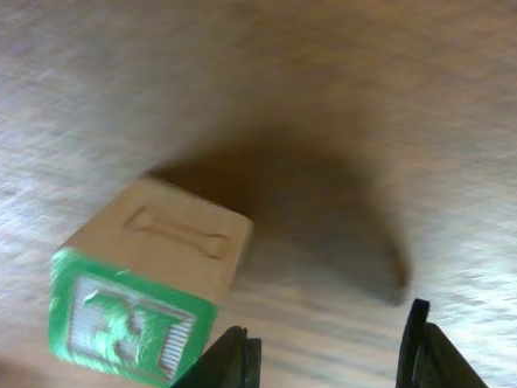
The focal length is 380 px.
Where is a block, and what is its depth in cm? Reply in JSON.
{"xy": [142, 268], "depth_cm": 7.7}
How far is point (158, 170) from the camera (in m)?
0.09
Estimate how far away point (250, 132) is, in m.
0.09
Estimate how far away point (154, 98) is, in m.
0.08
